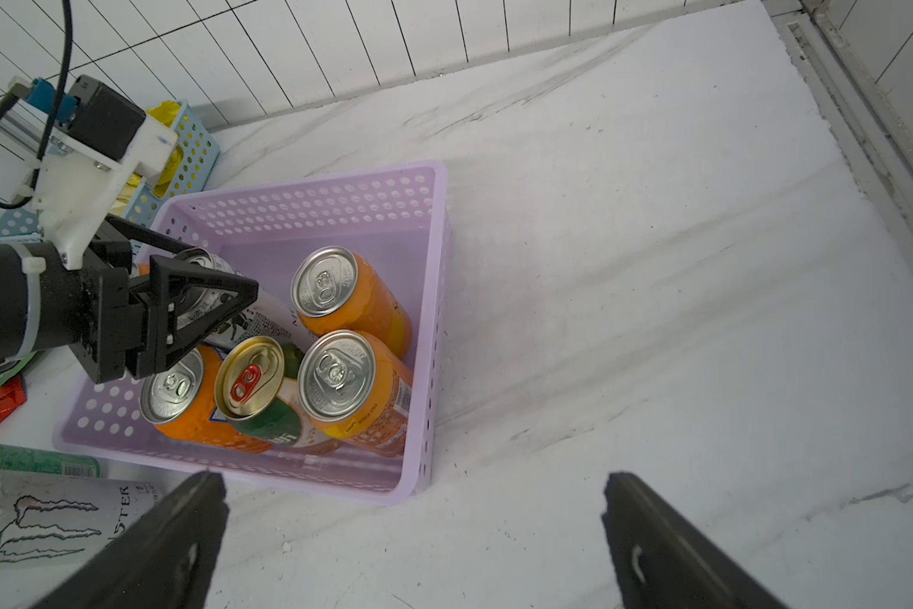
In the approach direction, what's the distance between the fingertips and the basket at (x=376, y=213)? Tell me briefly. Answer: Estimated 33.5 centimetres.
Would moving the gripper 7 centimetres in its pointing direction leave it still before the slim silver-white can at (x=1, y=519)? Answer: yes
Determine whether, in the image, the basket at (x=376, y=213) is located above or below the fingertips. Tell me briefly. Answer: In the image, the basket at (x=376, y=213) is above the fingertips.
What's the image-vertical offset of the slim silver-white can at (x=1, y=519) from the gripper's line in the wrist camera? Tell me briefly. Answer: Jog 16.4 centimetres down.
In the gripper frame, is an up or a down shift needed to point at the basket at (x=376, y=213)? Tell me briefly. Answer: It's down in the gripper's frame.
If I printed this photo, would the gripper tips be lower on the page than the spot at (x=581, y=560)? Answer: No.
